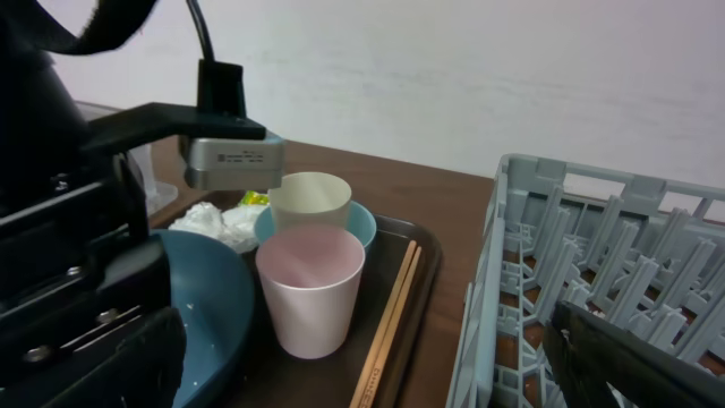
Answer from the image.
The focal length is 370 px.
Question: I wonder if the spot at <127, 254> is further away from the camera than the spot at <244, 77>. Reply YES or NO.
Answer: NO

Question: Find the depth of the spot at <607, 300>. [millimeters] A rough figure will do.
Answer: 339 mm

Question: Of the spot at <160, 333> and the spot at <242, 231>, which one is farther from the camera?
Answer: the spot at <242, 231>

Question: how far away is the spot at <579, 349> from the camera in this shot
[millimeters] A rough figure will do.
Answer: 81 mm

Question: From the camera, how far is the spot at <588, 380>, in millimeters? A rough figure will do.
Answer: 79 mm

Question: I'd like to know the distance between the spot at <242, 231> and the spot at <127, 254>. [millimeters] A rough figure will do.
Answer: 258 mm

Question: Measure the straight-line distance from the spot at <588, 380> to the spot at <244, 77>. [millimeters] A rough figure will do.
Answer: 705 mm

